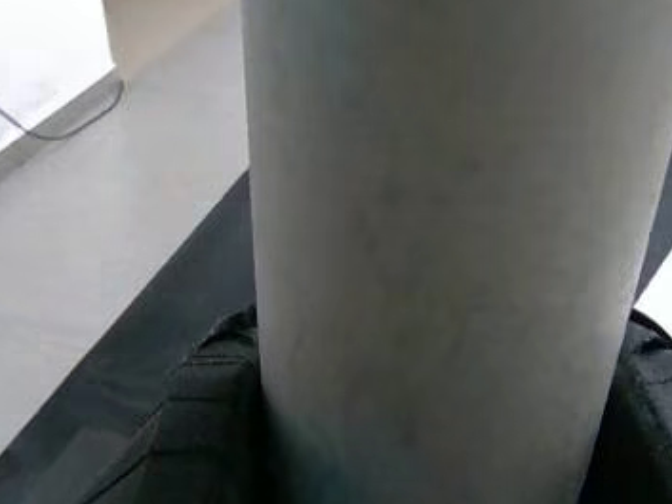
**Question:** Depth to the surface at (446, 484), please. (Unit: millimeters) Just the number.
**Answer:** 70

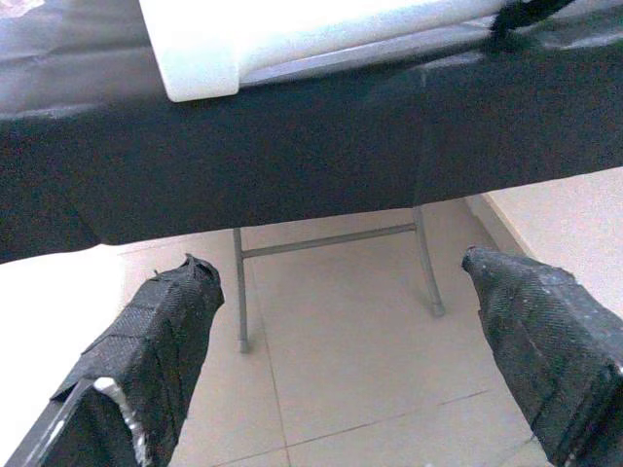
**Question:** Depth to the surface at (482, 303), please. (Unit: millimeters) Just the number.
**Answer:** 96

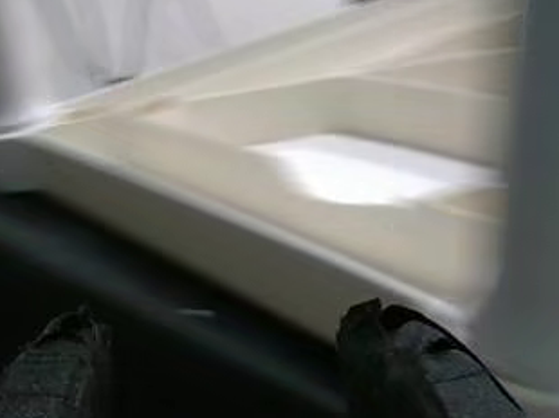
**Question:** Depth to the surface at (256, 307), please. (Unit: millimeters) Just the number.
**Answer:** 298

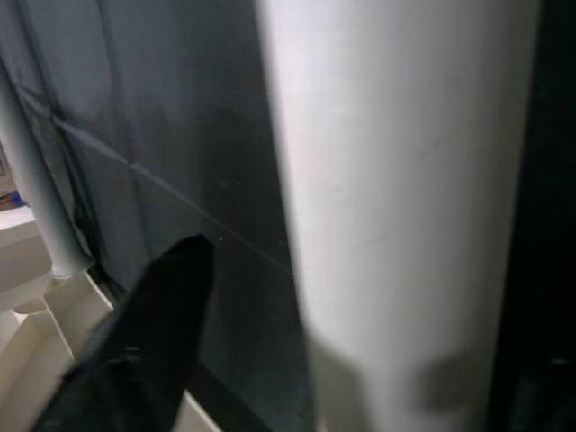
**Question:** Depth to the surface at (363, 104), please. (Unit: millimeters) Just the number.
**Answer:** 65

